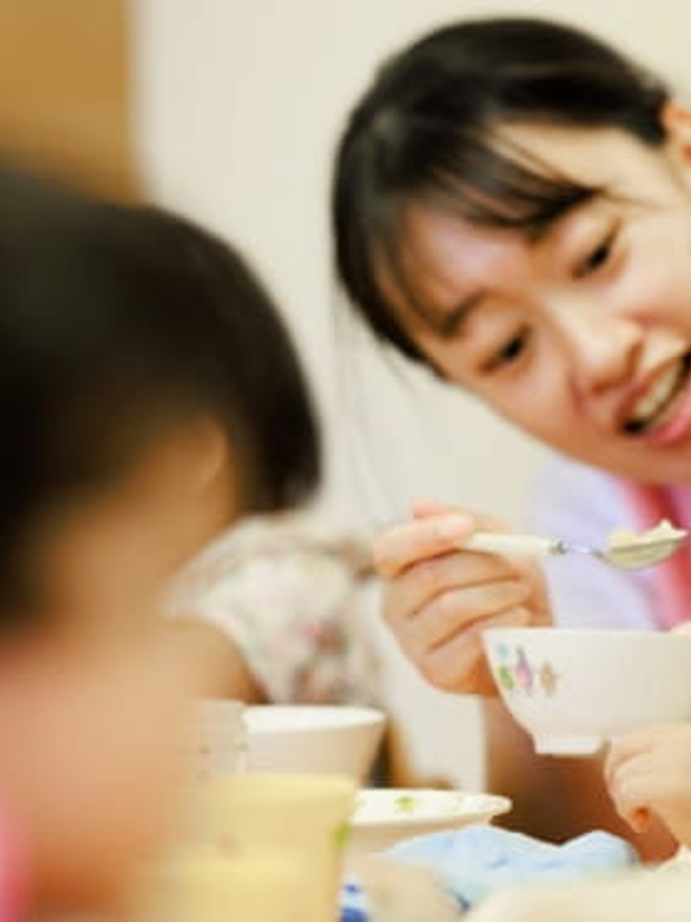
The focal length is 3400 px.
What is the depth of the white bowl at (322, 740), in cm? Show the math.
Endpoints: (243, 717), (385, 732)
Actual size ≈ 6.2 cm
Apparent size = √((385 − 243)² + (732 − 717)²) = 143 px
Distance from the camera = focal length × actual size ÷ apparent size = 3400 × 6.2 ÷ 143 = 147.4 cm
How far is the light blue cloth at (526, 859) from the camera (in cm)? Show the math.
Endpoints: (388, 851), (634, 862)
Actual size ≈ 8.9 cm
Apparent size = √((634 − 388)² + (862 − 851)²) = 246 px
Distance from the camera = focal length × actual size ÷ apparent size = 3400 × 8.9 ÷ 246 = 123.0 cm
